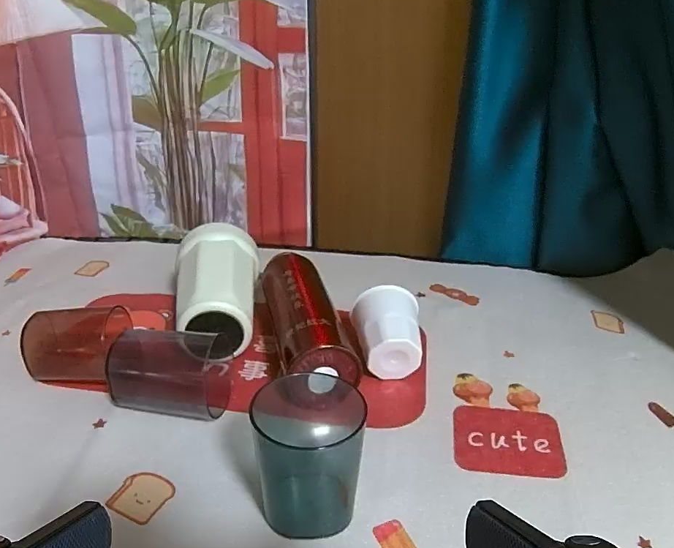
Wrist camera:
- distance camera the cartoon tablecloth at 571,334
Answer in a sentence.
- That's 56.4cm.
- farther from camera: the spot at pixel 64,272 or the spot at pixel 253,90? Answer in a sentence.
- The spot at pixel 253,90 is more distant.
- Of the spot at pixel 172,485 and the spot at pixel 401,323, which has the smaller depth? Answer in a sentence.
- The nearer one is the spot at pixel 172,485.
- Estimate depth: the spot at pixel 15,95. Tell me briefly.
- 81.7cm.
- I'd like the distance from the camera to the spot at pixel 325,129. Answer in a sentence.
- It's about 86.3cm away.
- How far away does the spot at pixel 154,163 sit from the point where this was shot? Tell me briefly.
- Around 90.2cm.
